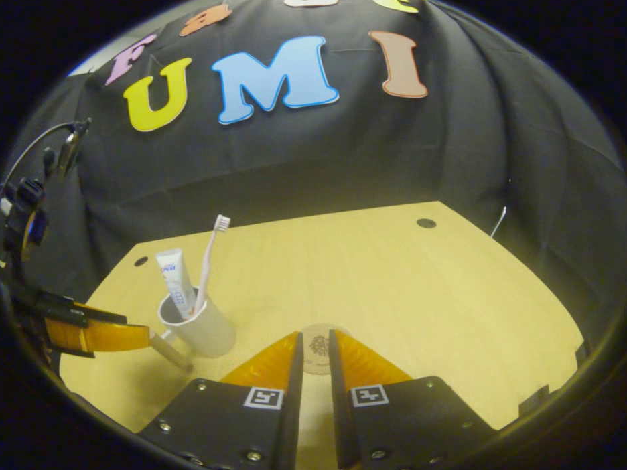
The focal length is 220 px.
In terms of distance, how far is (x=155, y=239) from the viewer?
2.231 ft

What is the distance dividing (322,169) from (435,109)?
42.2 cm

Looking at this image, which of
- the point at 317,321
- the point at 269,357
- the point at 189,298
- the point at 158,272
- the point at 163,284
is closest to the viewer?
the point at 269,357

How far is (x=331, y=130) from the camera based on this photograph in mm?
517

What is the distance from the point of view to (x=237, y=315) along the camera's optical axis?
0.32 meters

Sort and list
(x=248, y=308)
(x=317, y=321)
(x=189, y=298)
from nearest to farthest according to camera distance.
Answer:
(x=189, y=298), (x=317, y=321), (x=248, y=308)

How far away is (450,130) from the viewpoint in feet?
1.59

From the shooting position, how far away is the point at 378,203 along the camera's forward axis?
643 mm

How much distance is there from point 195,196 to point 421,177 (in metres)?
0.72

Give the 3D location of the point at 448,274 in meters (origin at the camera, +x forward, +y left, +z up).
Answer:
(0.337, -0.251, -0.081)

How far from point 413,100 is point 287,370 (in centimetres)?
70.2

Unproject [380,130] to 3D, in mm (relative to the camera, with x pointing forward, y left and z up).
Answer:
(514, -184, 333)

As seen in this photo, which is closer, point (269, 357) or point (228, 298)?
point (269, 357)

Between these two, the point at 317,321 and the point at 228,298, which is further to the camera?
the point at 228,298

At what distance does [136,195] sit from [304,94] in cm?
68.2

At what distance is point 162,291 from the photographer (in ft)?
1.25

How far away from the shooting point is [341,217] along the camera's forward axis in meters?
0.61

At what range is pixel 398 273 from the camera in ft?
1.21

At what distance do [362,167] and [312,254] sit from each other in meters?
0.32

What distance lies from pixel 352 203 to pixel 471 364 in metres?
0.56

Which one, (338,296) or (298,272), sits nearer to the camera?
(338,296)

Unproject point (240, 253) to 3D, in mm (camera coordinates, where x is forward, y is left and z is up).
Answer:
(500, 177, -50)

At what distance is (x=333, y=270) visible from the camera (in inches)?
15.97
